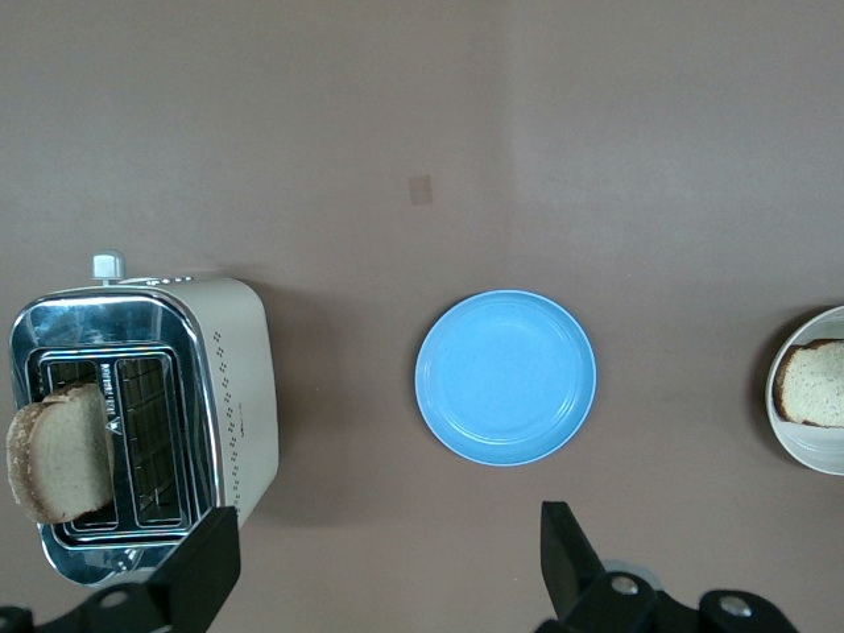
**Question:** For my lab report, what is the width of the blue plate? Tell me briefly.
**Answer:** About 0.20 m, judging by the image.

